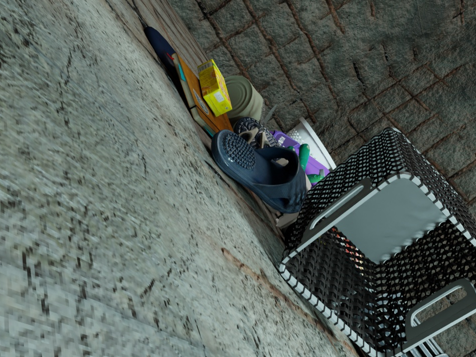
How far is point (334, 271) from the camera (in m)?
0.954
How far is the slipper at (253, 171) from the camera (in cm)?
83.0
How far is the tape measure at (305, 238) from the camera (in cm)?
92.3
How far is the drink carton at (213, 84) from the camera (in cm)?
96.7
